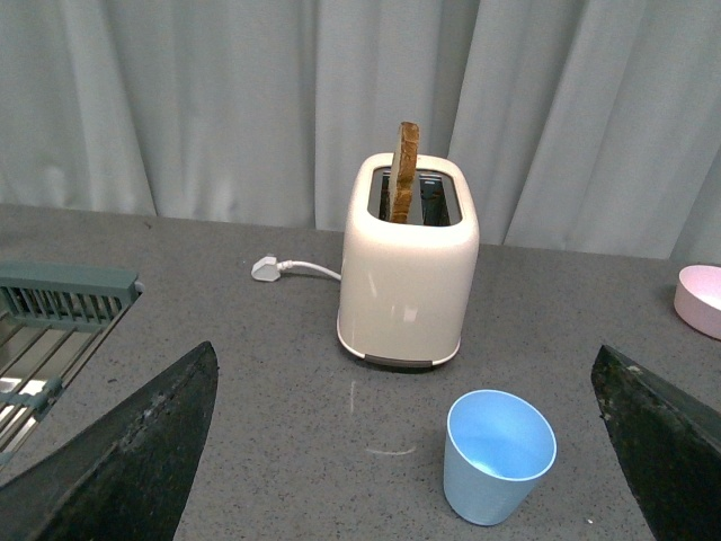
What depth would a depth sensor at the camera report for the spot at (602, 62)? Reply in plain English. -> It's about 21.7 in away.
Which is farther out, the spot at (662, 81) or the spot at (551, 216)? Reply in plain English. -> I think the spot at (551, 216).
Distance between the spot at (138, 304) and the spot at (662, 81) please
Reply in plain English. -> My estimate is 28.5 in.
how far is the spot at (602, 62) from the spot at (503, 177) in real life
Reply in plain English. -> My estimate is 7.3 in.
